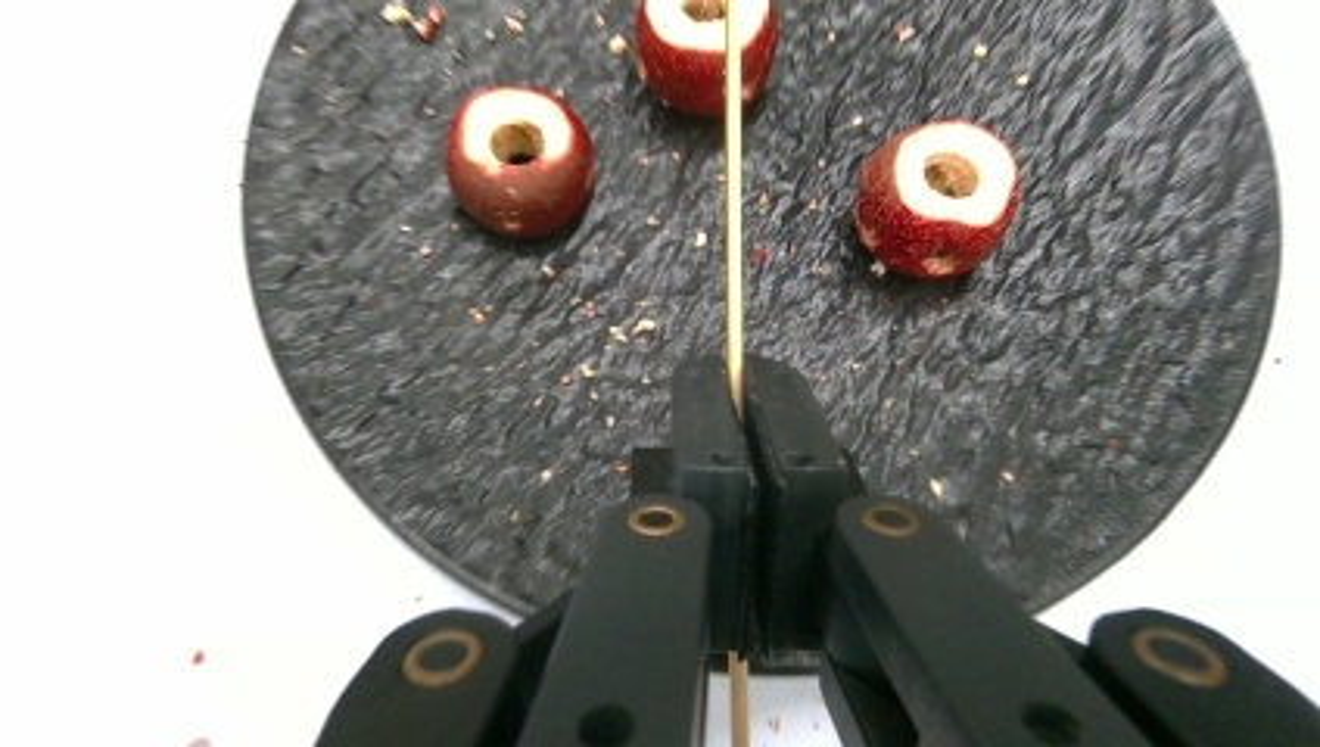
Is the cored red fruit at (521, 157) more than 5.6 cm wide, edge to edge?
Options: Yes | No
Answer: No
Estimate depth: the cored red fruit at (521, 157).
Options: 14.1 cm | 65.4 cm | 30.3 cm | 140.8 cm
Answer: 14.1 cm
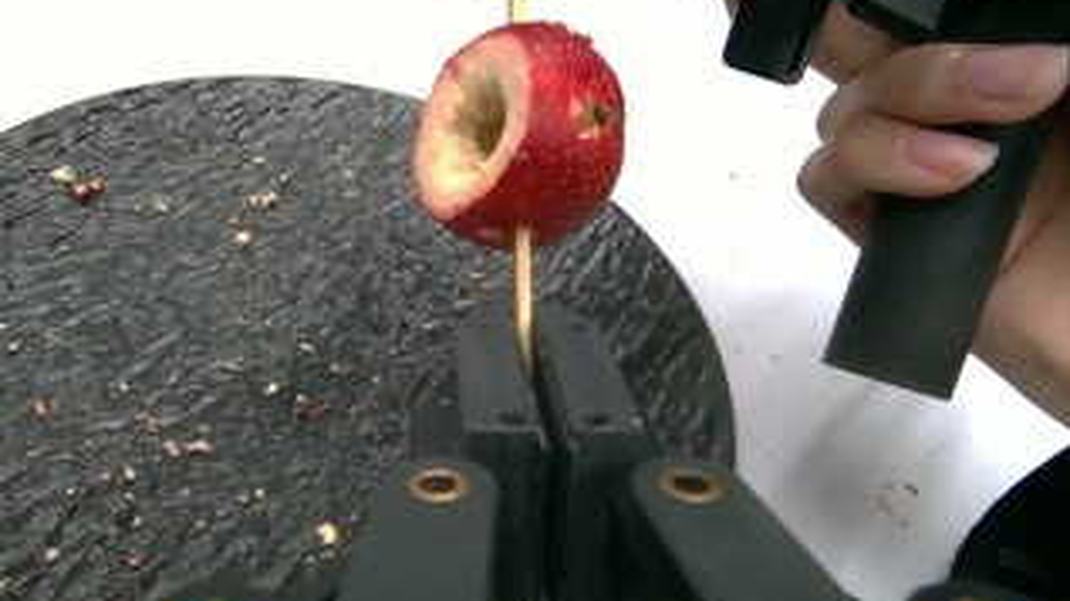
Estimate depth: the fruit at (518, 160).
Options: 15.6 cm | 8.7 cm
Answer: 8.7 cm
